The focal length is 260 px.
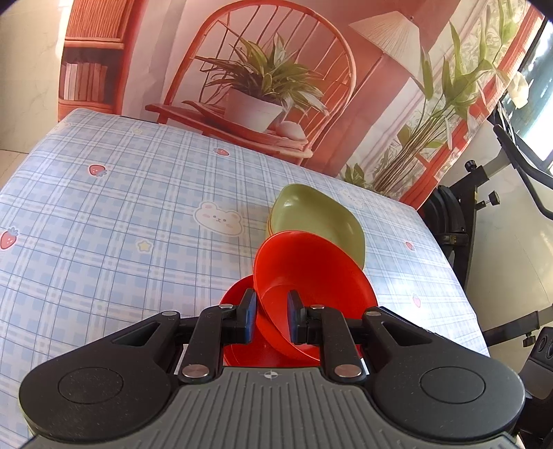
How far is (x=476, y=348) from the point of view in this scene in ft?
1.30

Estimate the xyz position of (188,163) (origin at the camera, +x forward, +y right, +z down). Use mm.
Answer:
(386, -130, -112)

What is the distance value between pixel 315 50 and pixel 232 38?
0.608 ft

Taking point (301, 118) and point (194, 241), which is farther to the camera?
point (301, 118)

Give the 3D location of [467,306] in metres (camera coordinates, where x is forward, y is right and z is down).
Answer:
(0.489, 0.492, 0.182)

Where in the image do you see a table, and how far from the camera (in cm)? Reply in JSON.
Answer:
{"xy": [121, 214], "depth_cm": 26.9}

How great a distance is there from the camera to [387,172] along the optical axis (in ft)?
2.54

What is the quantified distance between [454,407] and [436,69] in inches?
30.86

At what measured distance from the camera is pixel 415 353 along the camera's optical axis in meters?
0.06

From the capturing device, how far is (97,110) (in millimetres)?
481

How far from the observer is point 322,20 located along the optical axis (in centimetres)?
40.6

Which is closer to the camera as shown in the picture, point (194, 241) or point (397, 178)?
point (194, 241)

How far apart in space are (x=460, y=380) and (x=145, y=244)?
287 millimetres

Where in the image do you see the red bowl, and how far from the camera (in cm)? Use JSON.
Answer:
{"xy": [313, 276], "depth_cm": 21.2}

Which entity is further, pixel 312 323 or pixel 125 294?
pixel 125 294

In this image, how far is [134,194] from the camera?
0.30 m

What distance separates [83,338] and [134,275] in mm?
86

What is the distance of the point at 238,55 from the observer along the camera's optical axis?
18.22 inches

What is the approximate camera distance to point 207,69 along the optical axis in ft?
1.57
